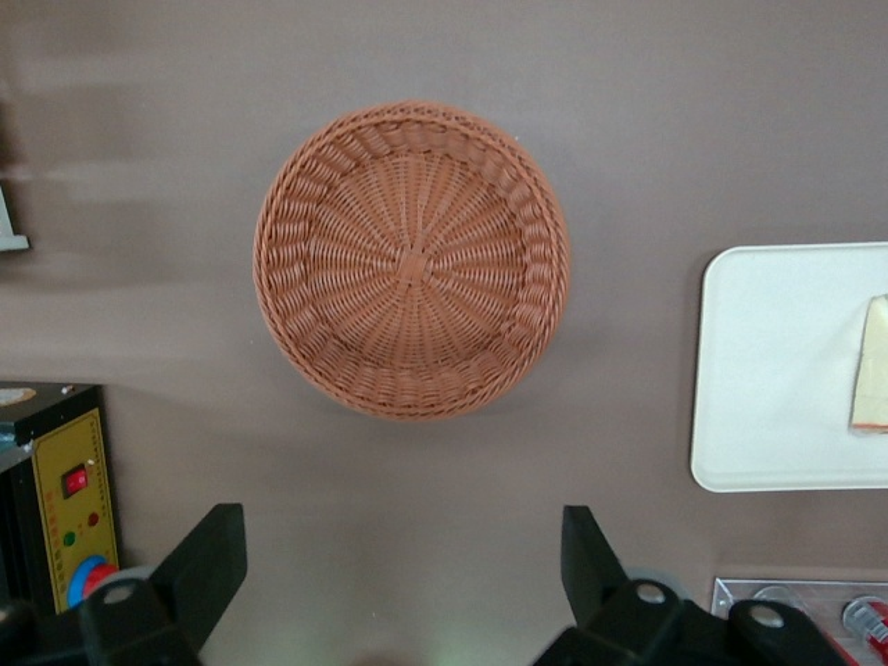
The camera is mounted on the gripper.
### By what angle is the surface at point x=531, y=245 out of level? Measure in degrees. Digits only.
53

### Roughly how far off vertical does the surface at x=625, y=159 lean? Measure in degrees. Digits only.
90

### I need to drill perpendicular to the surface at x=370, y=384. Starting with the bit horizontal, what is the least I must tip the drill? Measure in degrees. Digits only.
37

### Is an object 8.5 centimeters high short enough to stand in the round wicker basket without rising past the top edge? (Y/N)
N

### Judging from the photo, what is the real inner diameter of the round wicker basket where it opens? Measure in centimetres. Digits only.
27.5

